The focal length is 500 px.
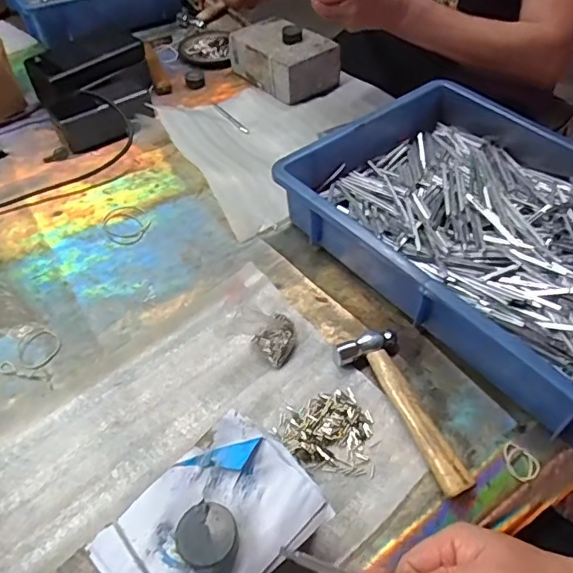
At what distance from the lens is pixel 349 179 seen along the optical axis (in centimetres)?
58.2

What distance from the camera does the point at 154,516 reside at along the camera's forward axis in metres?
0.339

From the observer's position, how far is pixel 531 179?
22.43 inches

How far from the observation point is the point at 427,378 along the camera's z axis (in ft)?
1.504

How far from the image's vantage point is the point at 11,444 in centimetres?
40.5

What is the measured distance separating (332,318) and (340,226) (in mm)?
91

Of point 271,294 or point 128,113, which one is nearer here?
point 271,294

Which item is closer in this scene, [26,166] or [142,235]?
[142,235]

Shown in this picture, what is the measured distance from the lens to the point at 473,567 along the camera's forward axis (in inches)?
10.97

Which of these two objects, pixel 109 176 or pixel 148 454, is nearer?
pixel 148 454

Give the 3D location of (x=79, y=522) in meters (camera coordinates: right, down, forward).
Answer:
(-0.152, 0.174, 0.371)

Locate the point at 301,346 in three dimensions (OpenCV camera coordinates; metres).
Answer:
(0.014, 0.057, 0.475)

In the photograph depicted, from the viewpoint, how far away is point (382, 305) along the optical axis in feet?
1.683

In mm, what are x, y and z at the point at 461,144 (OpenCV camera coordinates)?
(215, -174, 616)

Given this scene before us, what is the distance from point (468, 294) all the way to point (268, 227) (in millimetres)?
237

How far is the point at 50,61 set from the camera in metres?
0.671

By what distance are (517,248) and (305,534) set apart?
330mm

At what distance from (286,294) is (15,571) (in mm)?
316

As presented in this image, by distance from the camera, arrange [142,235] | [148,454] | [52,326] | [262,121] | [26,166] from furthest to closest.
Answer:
1. [262,121]
2. [26,166]
3. [142,235]
4. [52,326]
5. [148,454]

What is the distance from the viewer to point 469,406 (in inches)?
17.32

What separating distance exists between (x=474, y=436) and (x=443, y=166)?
31.8 centimetres

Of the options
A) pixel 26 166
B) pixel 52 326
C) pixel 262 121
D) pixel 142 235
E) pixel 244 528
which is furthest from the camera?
pixel 262 121

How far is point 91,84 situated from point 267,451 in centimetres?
56.7
